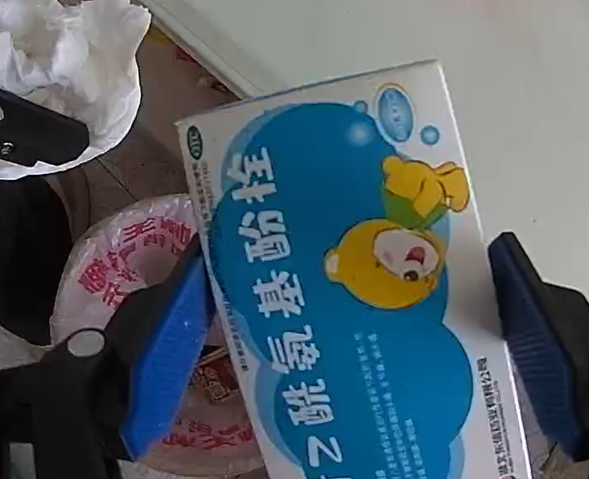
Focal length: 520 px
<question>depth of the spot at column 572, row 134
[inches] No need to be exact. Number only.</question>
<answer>10</answer>
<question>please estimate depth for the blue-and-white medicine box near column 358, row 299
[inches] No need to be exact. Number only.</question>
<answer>4</answer>
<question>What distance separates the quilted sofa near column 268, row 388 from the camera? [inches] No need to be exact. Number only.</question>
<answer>Not in frame</answer>
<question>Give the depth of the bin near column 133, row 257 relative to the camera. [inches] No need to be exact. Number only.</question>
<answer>20</answer>
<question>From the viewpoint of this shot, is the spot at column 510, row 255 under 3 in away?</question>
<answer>No</answer>
